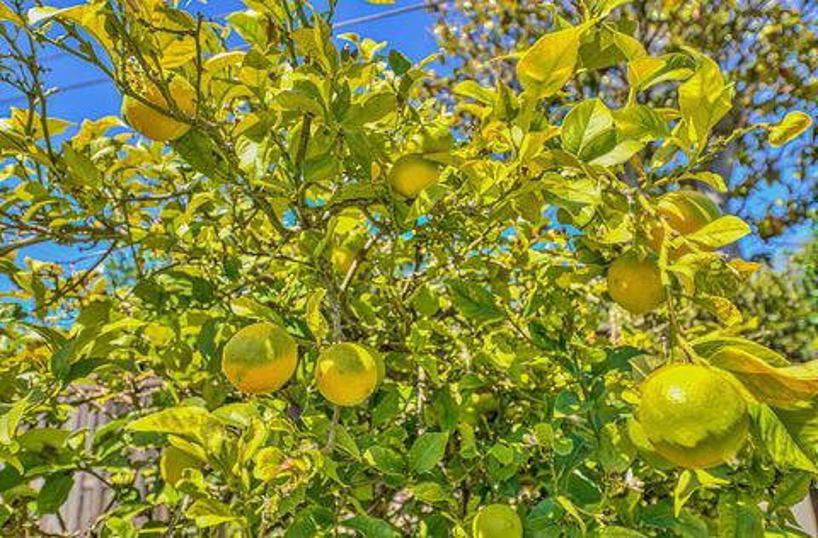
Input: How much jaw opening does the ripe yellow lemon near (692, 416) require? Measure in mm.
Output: Approximately 72 millimeters.
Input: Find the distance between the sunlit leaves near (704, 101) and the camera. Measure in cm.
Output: The depth is 72.8 centimeters.
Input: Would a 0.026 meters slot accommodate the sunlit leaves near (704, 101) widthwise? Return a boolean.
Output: False
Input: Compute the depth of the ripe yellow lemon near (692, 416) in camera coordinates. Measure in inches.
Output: Roughly 24.3 inches from the viewpoint.
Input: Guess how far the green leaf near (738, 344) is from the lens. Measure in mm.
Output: It's 646 millimeters away.
